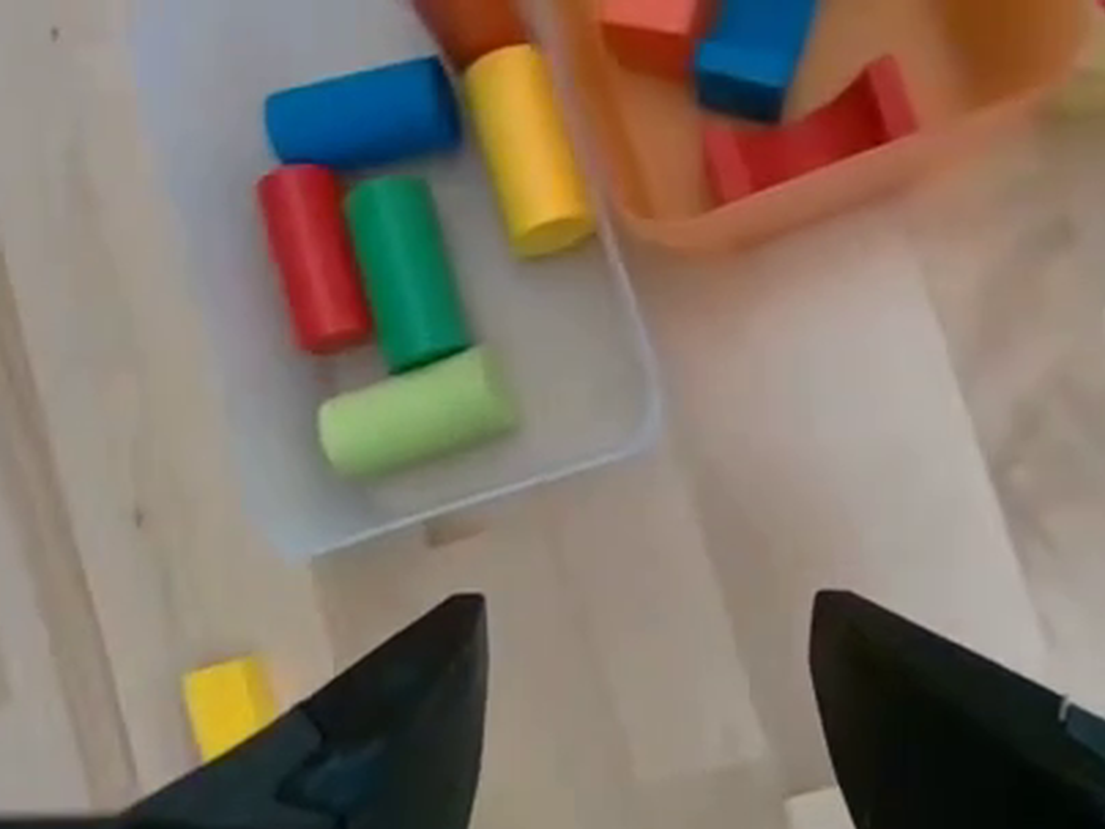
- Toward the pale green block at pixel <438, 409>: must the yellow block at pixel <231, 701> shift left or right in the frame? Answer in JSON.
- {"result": "right"}
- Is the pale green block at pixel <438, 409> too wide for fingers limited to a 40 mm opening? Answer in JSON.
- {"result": false}
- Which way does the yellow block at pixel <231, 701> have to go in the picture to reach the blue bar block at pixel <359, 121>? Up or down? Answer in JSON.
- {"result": "up"}
